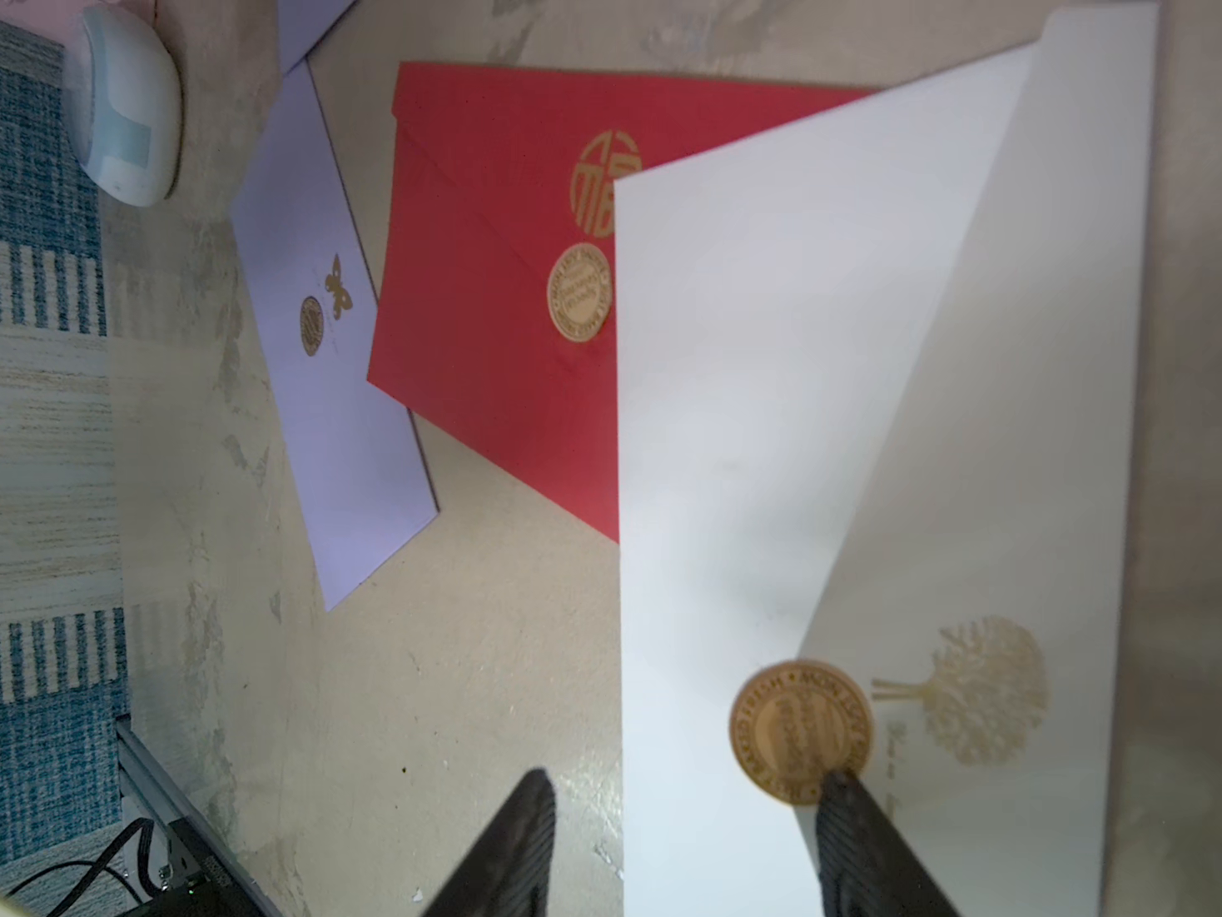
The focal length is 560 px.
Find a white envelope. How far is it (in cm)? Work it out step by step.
Position in the image: (761, 434)
Edge pixels: (619, 501), (1128, 501)
Span in pixels = 1128 − 619 = 509 px
True span ≈ 11.1 cm
Depth = focal length × true span ÷ span in pixels = 560 × 11.1 ÷ 509 = 12.2 cm
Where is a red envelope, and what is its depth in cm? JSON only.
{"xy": [484, 259], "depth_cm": 18.7}
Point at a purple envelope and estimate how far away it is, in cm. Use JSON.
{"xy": [330, 390], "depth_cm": 25.6}
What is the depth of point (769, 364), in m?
0.13
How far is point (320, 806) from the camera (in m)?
0.29
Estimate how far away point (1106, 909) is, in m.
0.10
